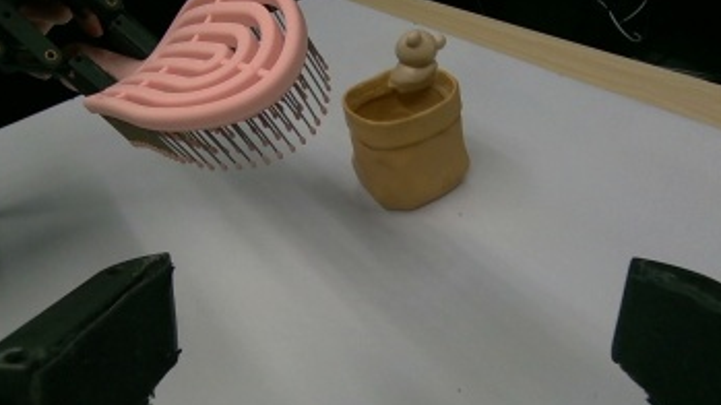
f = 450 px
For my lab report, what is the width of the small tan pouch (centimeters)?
To grasp the small tan pouch, the gripper must open about 7.3 centimetres.

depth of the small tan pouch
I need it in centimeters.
The range from the camera to the small tan pouch is 28.1 centimetres.

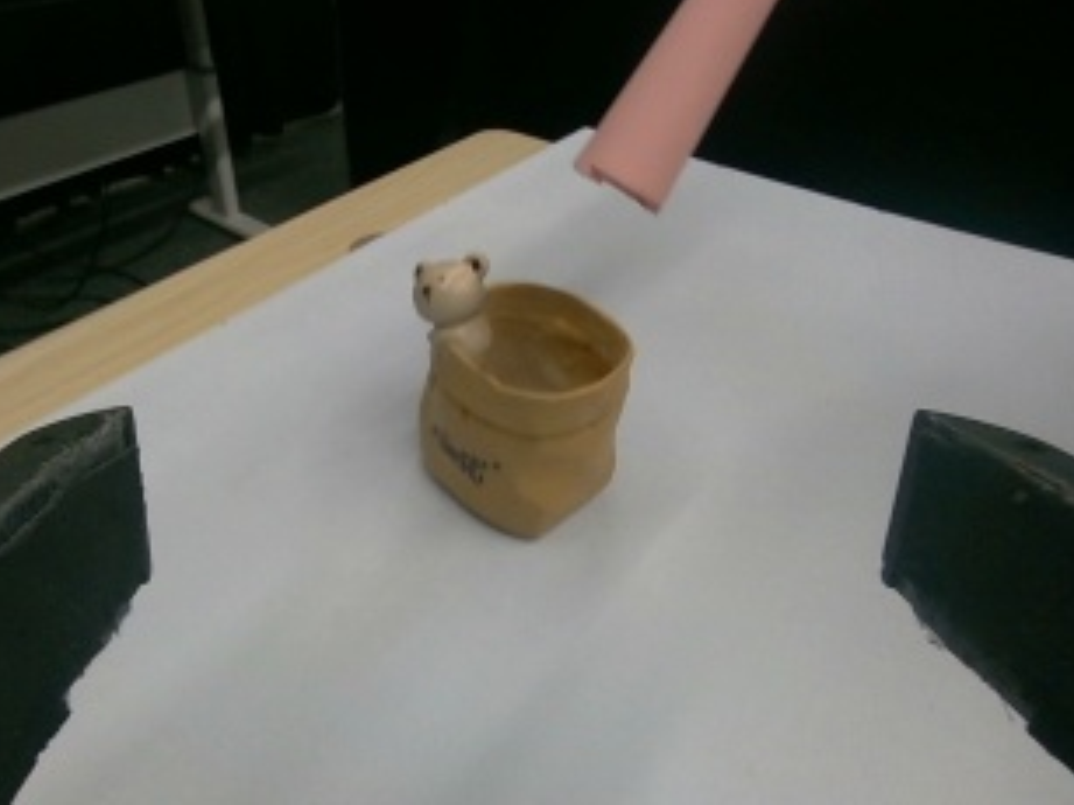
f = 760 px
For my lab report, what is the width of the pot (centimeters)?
To grasp the pot, the gripper must open about 8.1 centimetres.

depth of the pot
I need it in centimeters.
The range from the camera to the pot is 27.3 centimetres.

